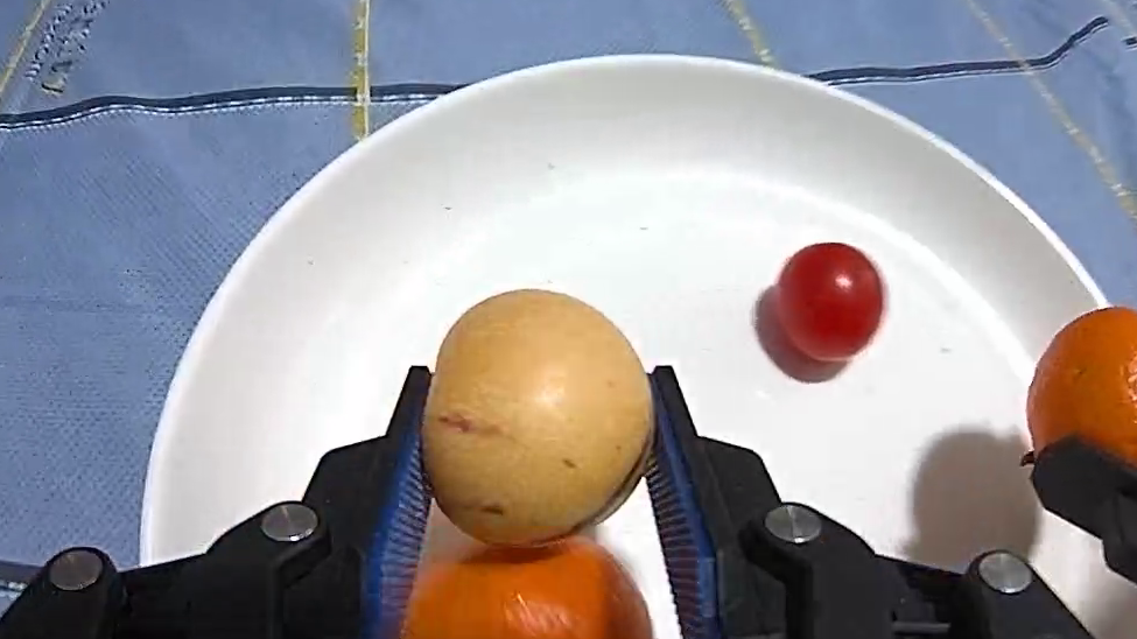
Going left to right through the image, is the pale yellow fruit at pixel (538, 409) the first of the orange at pixel (1108, 378) and the pale yellow fruit at pixel (538, 409) you would count?
yes
In image pixel coordinates, with x growing rightward, does the pale yellow fruit at pixel (538, 409) have a smaller x value than the orange at pixel (1108, 378)?
yes
Would `dist(the small red tomato at pixel (829, 293)) < dist(the pale yellow fruit at pixel (538, 409))` evaluate to true, with dist measured from the camera?
no
